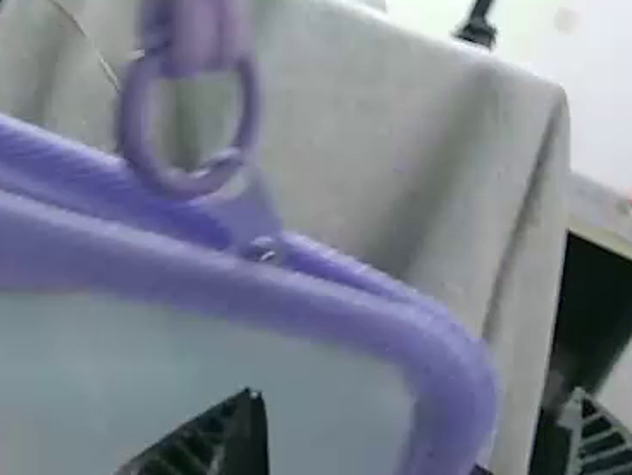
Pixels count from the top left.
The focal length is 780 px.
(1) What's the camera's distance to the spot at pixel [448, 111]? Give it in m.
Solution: 0.580m
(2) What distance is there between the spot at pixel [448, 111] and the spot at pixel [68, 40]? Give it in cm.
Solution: 28.8cm
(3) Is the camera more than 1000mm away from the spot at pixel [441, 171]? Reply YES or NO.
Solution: NO
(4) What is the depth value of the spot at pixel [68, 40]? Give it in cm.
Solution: 59.4cm
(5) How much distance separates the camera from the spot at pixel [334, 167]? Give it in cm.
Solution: 58.7cm
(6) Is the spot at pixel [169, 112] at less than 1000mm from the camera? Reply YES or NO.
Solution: YES
